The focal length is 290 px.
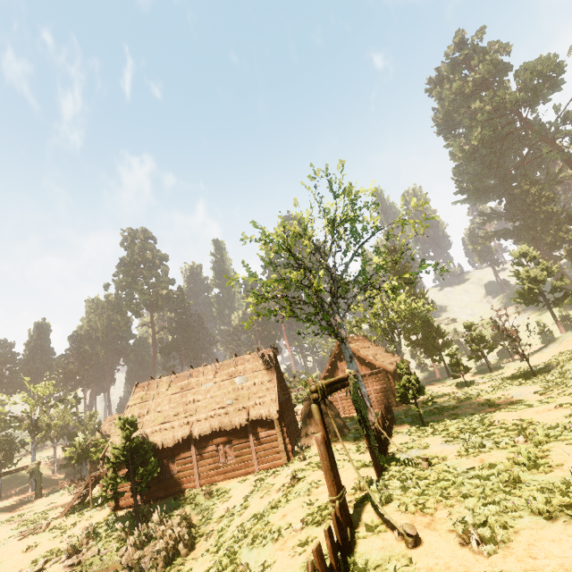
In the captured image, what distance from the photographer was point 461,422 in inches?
570

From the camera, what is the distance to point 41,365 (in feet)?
230

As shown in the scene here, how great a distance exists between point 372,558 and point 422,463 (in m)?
4.53

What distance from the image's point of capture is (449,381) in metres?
35.2

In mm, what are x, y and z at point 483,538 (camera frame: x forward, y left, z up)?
(5652, -3912, -4990)

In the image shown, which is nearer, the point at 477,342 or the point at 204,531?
the point at 204,531

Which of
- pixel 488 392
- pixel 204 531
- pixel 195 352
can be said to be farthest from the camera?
pixel 195 352

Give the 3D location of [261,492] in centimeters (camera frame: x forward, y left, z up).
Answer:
(1375, 118, -990)

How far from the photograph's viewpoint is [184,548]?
515 inches

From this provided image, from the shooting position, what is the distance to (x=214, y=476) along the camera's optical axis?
18.7 m

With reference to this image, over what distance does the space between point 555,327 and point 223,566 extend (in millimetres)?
61611

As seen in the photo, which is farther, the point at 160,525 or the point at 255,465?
the point at 255,465

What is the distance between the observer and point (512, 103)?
5150 centimetres

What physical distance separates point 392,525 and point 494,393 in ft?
67.0

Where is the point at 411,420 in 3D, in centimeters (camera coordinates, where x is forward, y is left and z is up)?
(2112, -928, -994)

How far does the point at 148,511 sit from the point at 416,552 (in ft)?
56.3

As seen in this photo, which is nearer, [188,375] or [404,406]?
[188,375]

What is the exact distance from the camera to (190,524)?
14727 millimetres

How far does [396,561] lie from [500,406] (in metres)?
17.5

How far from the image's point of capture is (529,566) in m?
4.82

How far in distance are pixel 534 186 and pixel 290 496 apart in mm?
67690

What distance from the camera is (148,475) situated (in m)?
16.9

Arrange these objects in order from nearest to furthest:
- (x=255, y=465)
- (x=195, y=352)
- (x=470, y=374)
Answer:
(x=255, y=465)
(x=470, y=374)
(x=195, y=352)
